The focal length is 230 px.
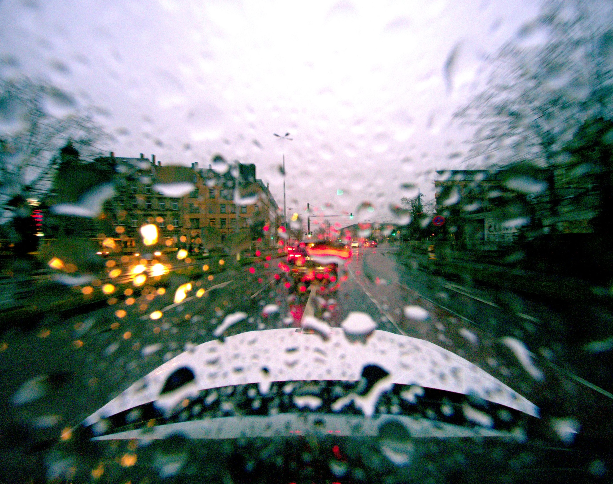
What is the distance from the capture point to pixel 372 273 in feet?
35.2

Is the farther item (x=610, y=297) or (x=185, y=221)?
(x=185, y=221)

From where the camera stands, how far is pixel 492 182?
1265cm

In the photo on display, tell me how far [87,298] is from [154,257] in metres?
20.9

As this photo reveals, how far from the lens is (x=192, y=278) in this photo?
9.29 metres

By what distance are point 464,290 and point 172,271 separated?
1178 centimetres

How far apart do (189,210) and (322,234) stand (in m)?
51.9

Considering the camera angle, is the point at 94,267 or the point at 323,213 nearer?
the point at 323,213

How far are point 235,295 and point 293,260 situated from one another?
2.22 meters

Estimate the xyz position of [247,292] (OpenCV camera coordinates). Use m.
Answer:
(-1.92, 1.55, 6.96)

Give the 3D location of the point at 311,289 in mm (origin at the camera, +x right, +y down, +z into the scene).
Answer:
(19, 1580, 7537)

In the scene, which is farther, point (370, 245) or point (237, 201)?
point (370, 245)

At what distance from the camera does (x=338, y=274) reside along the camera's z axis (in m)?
7.70

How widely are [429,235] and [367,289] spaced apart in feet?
27.0

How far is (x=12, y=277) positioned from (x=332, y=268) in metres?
20.2

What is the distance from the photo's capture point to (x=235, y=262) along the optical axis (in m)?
14.9

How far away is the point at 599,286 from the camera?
6382 mm

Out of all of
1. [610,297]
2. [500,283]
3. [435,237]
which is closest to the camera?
[610,297]

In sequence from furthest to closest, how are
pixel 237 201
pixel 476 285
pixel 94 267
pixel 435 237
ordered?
pixel 94 267 > pixel 237 201 > pixel 435 237 > pixel 476 285

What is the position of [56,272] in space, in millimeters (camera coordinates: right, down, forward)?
(-18062, 2255, 16318)

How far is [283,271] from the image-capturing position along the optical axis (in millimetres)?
7799

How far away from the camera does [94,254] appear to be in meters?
33.1

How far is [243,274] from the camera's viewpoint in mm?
10960
